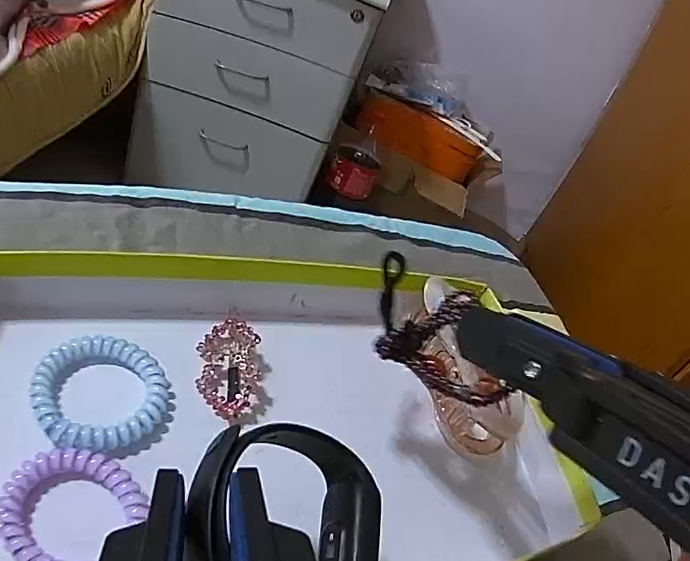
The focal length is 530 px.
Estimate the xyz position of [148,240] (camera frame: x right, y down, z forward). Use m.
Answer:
(-0.101, -0.022, 0.262)

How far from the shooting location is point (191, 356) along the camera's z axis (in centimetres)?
21.8

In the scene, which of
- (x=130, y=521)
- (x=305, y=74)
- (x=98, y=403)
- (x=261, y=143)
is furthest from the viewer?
(x=261, y=143)

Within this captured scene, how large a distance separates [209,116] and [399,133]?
1.403 feet

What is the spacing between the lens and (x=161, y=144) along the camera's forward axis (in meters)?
0.994

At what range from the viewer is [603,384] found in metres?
0.100

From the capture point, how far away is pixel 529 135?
134.7 cm

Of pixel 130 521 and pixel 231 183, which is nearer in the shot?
pixel 130 521

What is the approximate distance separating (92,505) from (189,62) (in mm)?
897

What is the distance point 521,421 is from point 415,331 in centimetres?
8.2

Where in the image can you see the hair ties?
(98, 390)

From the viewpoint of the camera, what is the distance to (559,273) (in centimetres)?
120.1

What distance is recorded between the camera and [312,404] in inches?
8.97

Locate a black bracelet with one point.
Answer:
[289, 454]

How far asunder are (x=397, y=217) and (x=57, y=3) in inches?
33.90

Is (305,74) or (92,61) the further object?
(305,74)

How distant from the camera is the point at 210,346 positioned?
21.9 cm

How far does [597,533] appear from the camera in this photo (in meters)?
0.253

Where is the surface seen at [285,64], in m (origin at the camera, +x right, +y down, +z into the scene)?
(-0.086, -0.382, 0.877)
